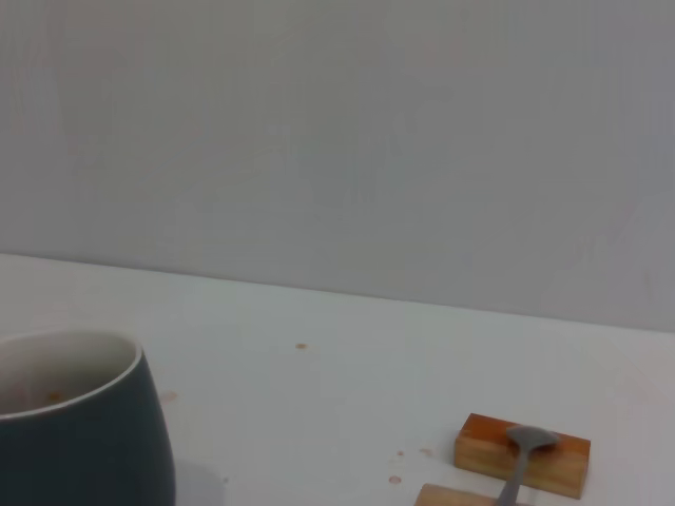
[request] I want to know how far point (x=340, y=314) is from the camera. Answer in centimeters. A rough figure will do. Answer in JSON.
[reply] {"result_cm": 53}
[request] In three-dimensional space, how far apart are point (x=618, y=16) and point (x=555, y=244), in centimeters? A rough figure will do. Answer in JSON.
[reply] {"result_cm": 16}
[request] Distance of point (x=522, y=234) from the lens, in centimeters? A rough figure will do. Answer in JSON.
[reply] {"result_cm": 49}
[request] What's the camera's distance to point (x=518, y=300), in centimeters? A rough figure will do. Answer in JSON.
[reply] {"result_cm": 51}
[request] Tell me: point (x=618, y=16) or point (x=555, y=244), which is nearer the camera? Answer in JSON.
[reply] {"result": "point (x=618, y=16)"}
[request] Has point (x=252, y=24) got more than 30 cm of space between it and the camera? Answer in JSON.
[reply] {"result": true}
[request] How far do you reckon point (x=518, y=300) is from point (x=252, y=24), in centimeters? A rough figure will do. Answer in JSON.
[reply] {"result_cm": 30}
